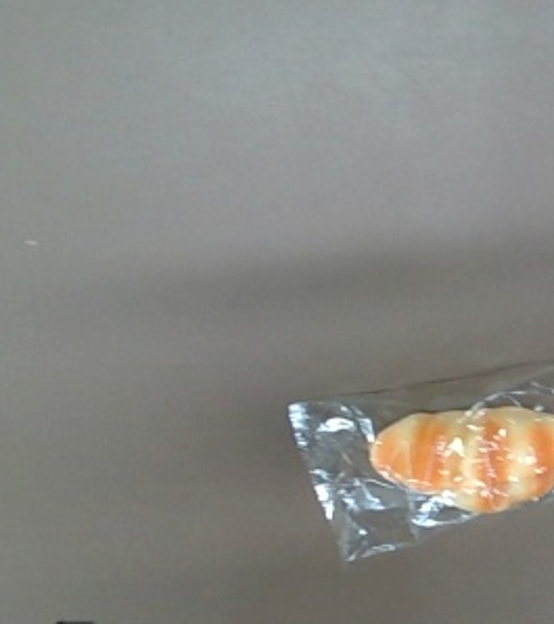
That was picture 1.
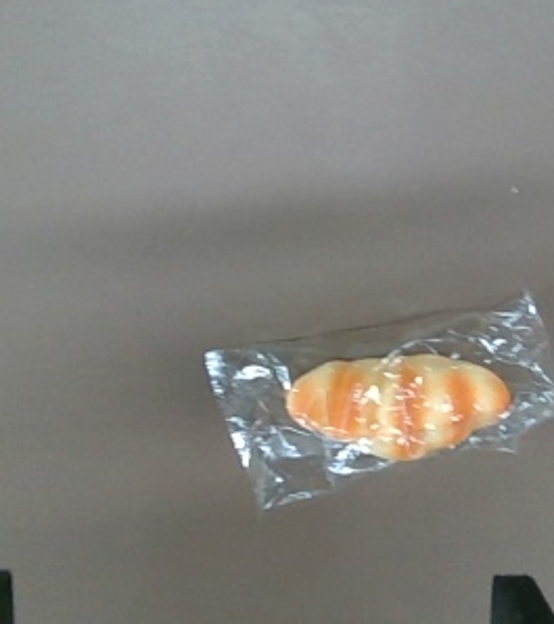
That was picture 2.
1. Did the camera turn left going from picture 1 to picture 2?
No.
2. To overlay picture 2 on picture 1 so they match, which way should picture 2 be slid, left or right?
Right.
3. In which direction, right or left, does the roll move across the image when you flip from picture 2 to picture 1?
Right.
